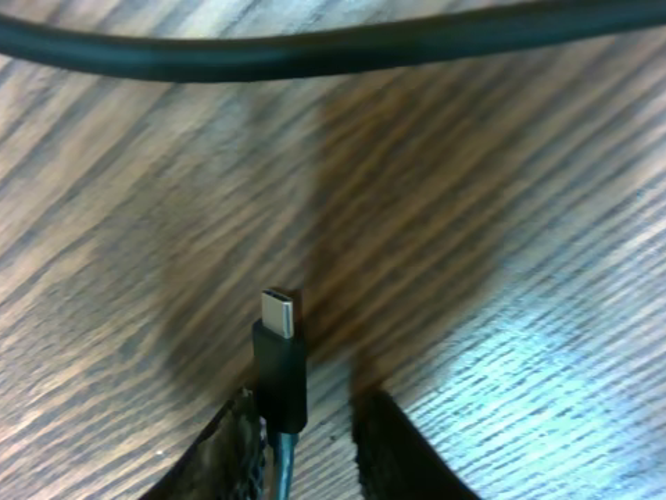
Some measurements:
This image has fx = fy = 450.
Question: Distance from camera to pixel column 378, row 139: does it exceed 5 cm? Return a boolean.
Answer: true

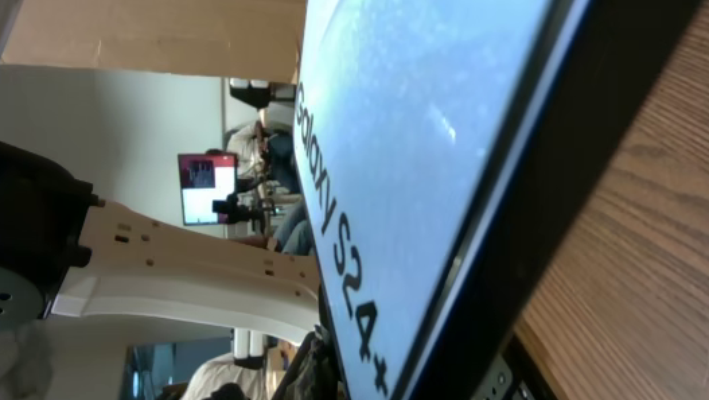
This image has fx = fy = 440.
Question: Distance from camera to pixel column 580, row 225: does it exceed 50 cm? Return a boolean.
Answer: false

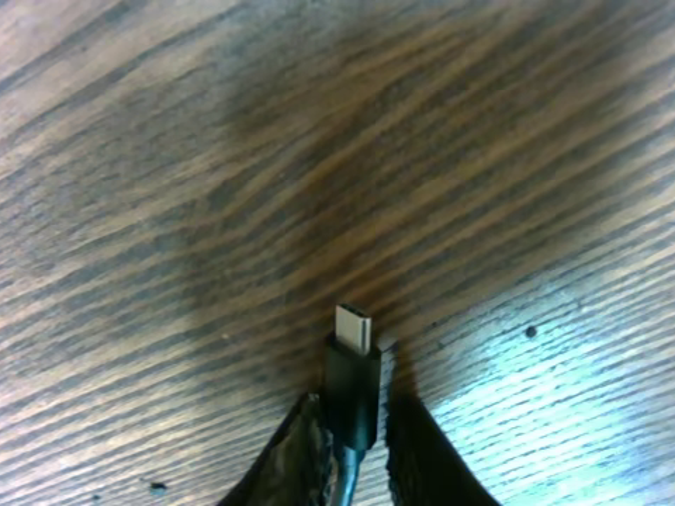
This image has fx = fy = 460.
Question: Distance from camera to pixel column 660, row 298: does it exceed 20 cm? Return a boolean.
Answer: false

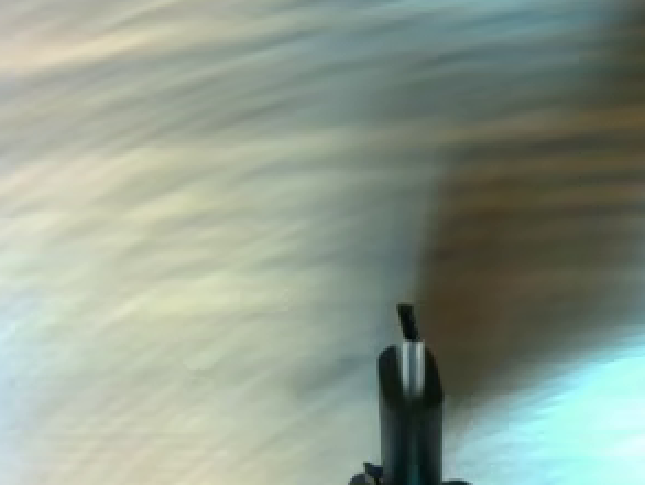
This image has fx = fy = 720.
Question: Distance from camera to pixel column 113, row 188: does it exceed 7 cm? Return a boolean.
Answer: true

